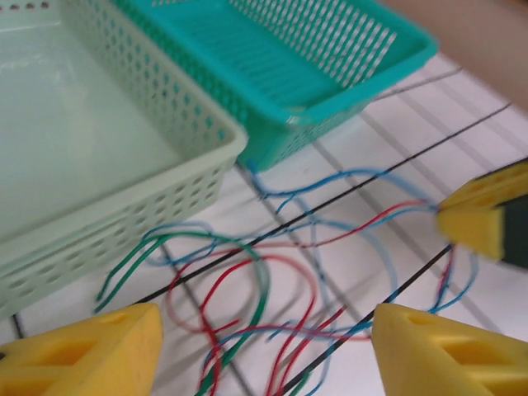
(1) From the point of view of a person staring straight into this camera, is the white basket near [97, 169] toward their left or right?
Solution: Right
(2) Pulling the white basket near [97, 169] toward the side edge of the photo it's farthest from: right or left?
Solution: Right
